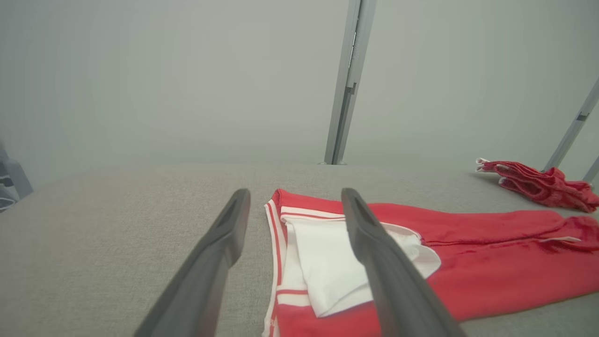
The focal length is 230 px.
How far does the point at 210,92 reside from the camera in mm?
599

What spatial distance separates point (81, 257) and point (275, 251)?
197 mm

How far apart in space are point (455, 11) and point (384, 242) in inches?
29.85

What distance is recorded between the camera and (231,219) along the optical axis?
3.28 inches

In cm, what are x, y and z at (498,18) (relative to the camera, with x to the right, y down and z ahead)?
(55.1, -39.6, 59.6)

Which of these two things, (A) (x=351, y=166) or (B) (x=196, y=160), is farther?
(B) (x=196, y=160)

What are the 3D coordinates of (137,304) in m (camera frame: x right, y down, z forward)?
(-0.133, 0.119, 0.190)

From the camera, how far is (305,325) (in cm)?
17.4

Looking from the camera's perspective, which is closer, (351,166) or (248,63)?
(351,166)

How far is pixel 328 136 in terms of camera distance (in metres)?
0.712

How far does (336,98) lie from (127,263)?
58.7 centimetres

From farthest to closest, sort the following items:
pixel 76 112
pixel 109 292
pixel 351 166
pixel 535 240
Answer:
pixel 76 112 > pixel 351 166 > pixel 535 240 > pixel 109 292

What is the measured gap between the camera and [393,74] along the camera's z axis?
2.156ft

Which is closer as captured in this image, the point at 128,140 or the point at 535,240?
the point at 535,240

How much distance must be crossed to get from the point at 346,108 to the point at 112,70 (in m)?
0.607

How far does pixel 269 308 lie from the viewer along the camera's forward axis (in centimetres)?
19.6

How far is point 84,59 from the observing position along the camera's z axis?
51.1 centimetres

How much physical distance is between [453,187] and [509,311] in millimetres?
245

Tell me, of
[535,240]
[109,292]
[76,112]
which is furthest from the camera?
[76,112]

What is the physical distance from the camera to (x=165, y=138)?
638mm

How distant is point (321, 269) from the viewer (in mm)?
208

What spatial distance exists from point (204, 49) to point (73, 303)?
1.746ft

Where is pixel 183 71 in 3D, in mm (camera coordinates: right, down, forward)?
(-278, -227, 564)
